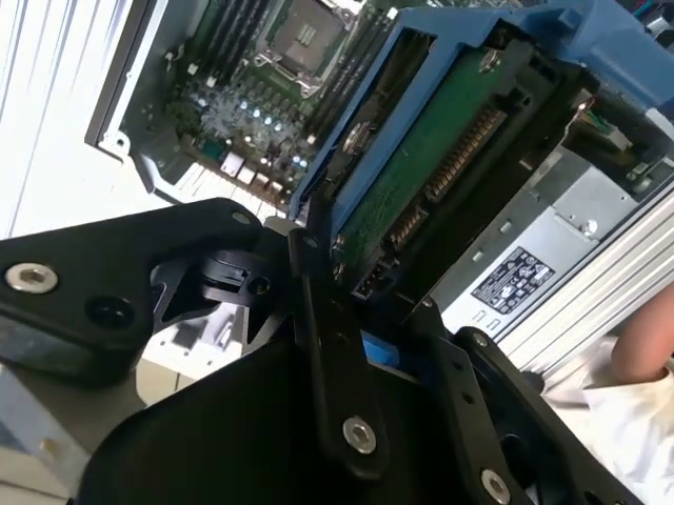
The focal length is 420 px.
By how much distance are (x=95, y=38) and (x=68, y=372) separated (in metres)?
0.459

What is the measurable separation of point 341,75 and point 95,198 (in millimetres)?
340

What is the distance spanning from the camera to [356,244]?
12.6 centimetres

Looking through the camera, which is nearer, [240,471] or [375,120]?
[240,471]

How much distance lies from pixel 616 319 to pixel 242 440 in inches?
29.29

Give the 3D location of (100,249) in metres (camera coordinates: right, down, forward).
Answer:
(-0.044, 0.000, 0.078)

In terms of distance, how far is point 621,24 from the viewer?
0.077 m

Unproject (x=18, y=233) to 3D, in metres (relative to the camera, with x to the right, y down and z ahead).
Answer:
(-0.426, -0.024, 0.555)

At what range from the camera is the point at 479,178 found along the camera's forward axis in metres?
0.099

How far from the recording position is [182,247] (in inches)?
3.63

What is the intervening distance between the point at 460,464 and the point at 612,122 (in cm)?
43.3

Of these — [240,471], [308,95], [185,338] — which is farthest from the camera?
[185,338]

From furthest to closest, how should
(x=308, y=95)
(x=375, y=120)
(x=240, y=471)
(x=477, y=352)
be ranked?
(x=308, y=95) > (x=375, y=120) > (x=477, y=352) > (x=240, y=471)

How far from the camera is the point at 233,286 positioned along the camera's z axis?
4.22 inches

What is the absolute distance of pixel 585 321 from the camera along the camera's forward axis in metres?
0.642

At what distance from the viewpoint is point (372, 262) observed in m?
0.114

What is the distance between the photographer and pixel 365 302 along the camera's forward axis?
0.387 ft

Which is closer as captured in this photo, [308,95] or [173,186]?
[173,186]

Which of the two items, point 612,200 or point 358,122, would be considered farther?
point 612,200

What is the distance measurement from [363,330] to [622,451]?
0.958 m

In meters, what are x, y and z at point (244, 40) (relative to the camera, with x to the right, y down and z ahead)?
(-0.091, -0.213, 0.420)

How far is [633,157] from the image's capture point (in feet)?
1.233

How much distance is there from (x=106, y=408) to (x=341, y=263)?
0.257 ft
